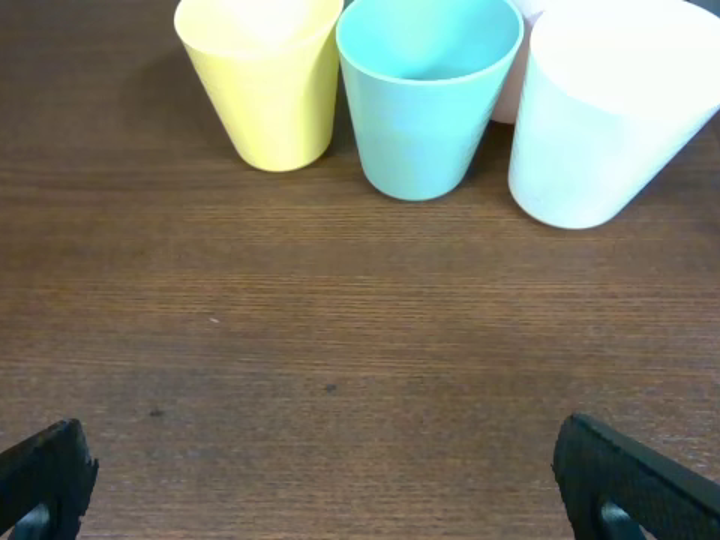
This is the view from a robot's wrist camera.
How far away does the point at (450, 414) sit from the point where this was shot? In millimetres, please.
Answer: 205 mm
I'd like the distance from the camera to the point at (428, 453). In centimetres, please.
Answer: 19.7 cm
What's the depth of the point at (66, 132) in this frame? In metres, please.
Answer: 0.303 m
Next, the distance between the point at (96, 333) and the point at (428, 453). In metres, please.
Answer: 0.164 m
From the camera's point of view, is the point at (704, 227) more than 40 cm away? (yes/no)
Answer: no
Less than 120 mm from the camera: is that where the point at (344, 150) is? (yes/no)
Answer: no
